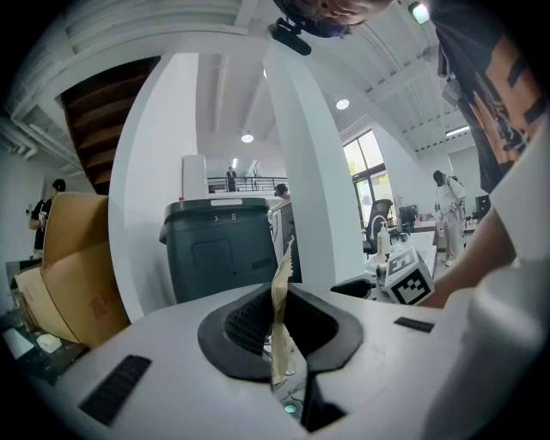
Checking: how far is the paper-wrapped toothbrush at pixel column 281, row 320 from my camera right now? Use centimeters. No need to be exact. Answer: The depth is 9 centimeters.
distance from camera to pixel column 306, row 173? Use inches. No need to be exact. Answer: Around 21 inches.
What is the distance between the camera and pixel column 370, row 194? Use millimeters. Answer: 4866 millimeters from the camera.
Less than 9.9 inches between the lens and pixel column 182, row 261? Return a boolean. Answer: False
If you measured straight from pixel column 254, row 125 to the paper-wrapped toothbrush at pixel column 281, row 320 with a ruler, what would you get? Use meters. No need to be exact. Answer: About 6.19 meters, straight-line.
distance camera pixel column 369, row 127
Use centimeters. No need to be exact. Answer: 382 centimeters or so.
